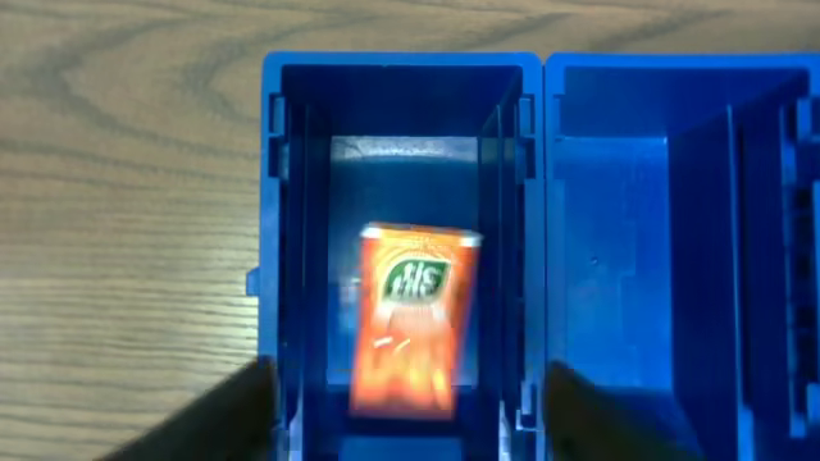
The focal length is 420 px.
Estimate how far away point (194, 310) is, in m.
0.225
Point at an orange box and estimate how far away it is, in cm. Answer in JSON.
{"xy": [419, 260], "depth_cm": 18.7}
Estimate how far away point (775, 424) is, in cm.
15.9
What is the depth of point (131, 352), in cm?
22.4
